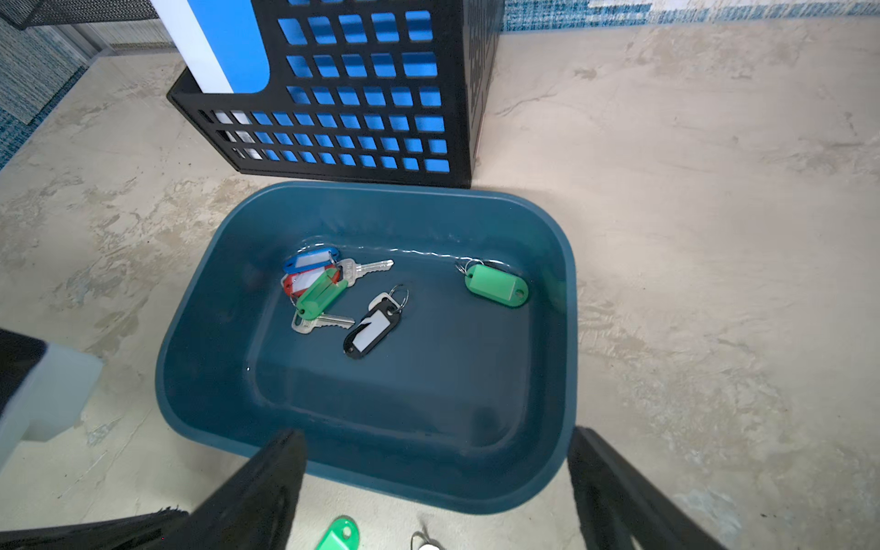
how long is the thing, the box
25.1cm

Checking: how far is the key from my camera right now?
24.3cm

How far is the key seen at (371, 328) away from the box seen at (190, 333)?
12.0cm

